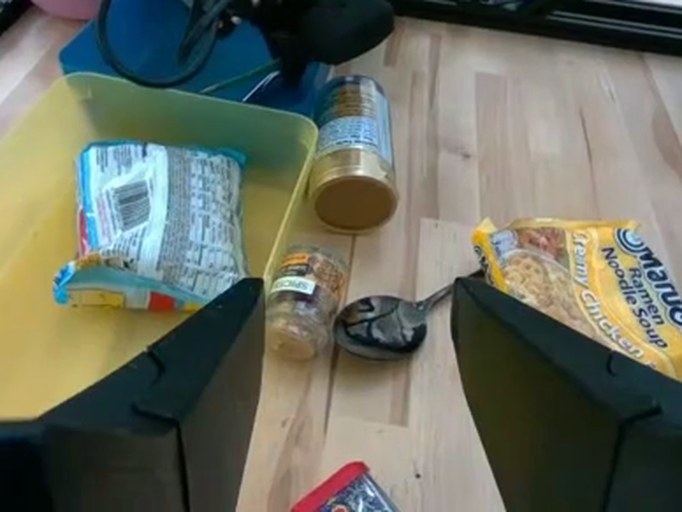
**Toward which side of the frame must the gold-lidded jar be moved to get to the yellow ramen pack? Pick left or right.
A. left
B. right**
B.

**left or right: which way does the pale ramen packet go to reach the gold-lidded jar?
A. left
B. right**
B.

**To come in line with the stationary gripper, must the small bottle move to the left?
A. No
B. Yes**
A.

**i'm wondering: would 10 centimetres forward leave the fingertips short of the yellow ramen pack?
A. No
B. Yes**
B.

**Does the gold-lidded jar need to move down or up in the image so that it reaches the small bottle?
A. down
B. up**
A.

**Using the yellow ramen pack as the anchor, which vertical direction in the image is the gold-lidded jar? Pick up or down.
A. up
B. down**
A.

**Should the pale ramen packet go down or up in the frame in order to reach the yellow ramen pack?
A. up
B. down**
B.

